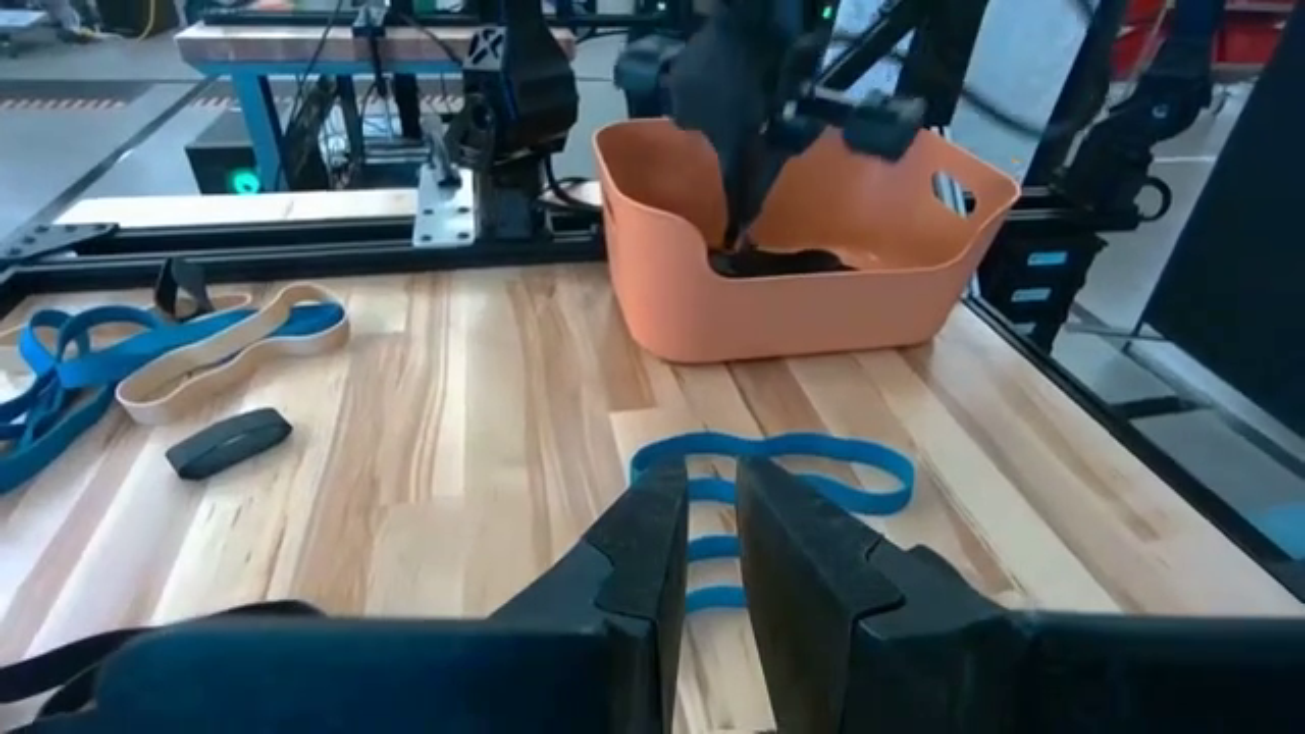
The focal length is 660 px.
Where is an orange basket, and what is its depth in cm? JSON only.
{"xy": [853, 204], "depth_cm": 57.1}
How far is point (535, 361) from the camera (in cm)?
45.7
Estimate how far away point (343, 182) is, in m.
2.208
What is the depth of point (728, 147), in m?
0.376
